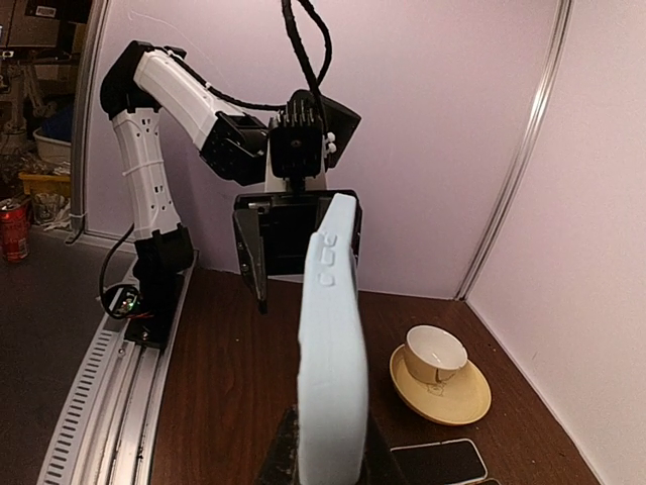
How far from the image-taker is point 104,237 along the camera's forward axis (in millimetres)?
652

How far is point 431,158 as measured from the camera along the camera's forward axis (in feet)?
2.458

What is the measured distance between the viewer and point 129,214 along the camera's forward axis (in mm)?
663

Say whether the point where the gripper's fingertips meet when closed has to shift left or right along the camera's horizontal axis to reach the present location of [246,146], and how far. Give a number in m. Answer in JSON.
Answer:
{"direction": "left", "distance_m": 0.084}

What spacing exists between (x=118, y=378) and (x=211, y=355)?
150mm

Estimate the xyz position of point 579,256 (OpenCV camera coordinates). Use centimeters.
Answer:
(53.2, 3.4, 58.7)

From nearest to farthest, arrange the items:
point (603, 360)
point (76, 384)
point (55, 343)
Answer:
point (76, 384) → point (55, 343) → point (603, 360)

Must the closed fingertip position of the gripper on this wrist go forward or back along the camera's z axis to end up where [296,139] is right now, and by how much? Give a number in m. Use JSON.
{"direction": "forward", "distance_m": 0.128}

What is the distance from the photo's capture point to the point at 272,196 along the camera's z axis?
0.269 meters

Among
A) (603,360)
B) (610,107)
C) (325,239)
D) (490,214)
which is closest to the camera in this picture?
(325,239)

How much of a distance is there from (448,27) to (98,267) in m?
0.884

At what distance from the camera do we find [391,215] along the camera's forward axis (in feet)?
2.592

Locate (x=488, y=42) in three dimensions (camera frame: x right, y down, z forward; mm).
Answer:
(373, -457, 646)

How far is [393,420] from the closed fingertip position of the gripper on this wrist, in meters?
0.441

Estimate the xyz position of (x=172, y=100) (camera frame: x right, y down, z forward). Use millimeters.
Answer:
(-193, -172, 370)

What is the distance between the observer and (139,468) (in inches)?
11.24

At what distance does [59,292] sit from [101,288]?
9.9 centimetres

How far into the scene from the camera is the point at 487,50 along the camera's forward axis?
0.654 metres

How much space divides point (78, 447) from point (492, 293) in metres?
0.914

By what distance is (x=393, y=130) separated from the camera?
2.305 feet

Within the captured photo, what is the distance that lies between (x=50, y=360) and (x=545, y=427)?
83.8 centimetres

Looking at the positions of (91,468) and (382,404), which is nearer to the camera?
(91,468)

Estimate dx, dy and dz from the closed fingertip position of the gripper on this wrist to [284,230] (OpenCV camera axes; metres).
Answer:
(-0.036, -0.062, 0.177)

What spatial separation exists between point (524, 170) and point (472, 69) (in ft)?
0.977

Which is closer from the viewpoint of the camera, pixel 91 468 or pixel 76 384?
pixel 91 468

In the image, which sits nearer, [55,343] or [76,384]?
[76,384]

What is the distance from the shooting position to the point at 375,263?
835 mm
